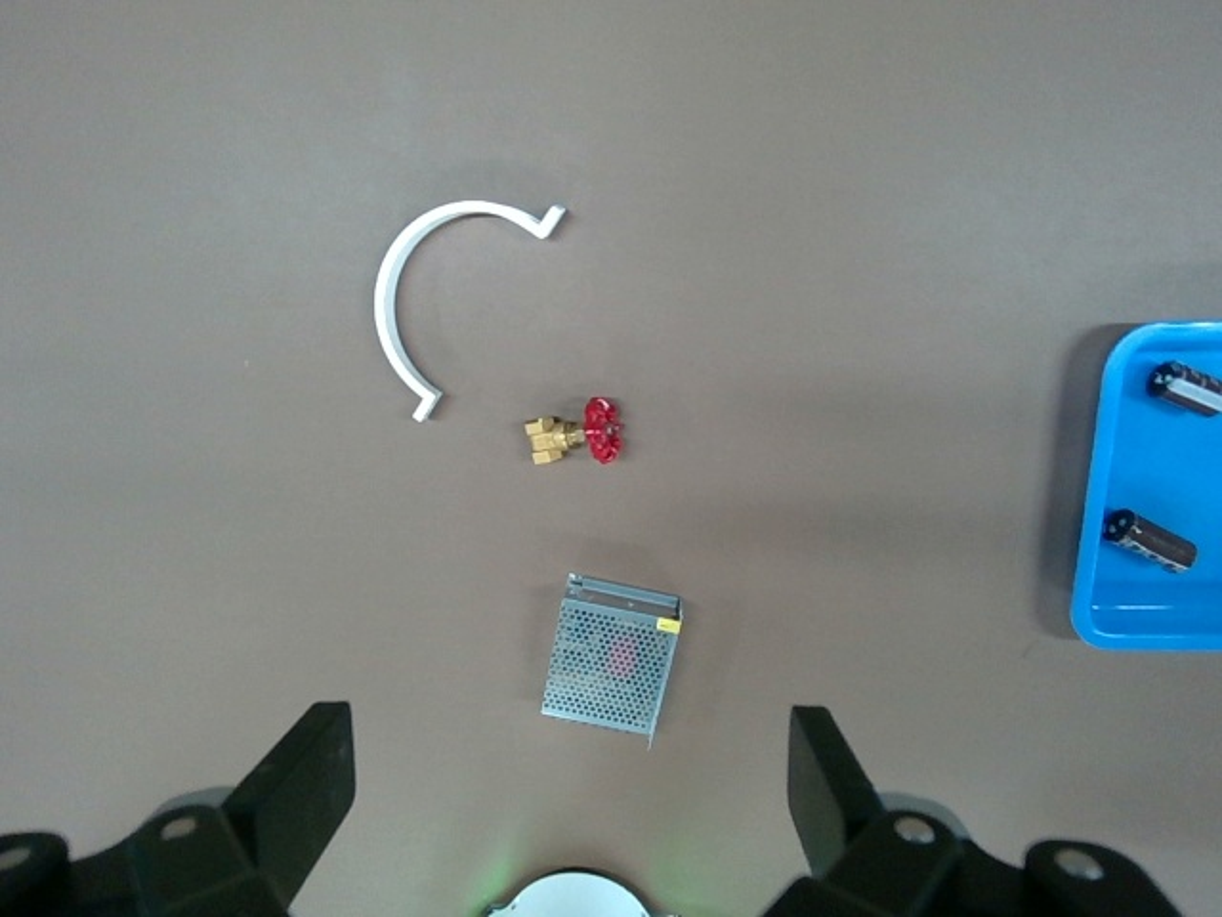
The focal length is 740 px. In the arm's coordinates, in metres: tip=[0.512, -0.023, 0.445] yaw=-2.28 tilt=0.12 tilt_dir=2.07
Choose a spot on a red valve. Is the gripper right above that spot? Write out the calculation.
Red valve: at (604, 440)
Where the gripper would land: (627, 434)
Gap right in the image ~ -0.016 m
Gap up in the image ~ 0.002 m
Image right, in the arm's axes = (cos(yaw), sin(yaw)) = (cos(-2.28), sin(-2.28)) = (-0.651, -0.759)
Image up, in the arm's axes = (-sin(yaw), cos(yaw)) = (0.759, -0.651)
Move = gap right * image right + gap up * image up = -0.016 * (-0.651, -0.759) + 0.002 * (0.759, -0.651) = (0.012, 0.011) m
Target = tip + move = (0.512, -0.023) + (0.012, 0.011) = (0.524, -0.012) m
Length of the move = sqrt(0.012**2 + 0.011**2) = 0.016 m
Lined up (within 0.02 m)? 0.016 < 0.02, so yes
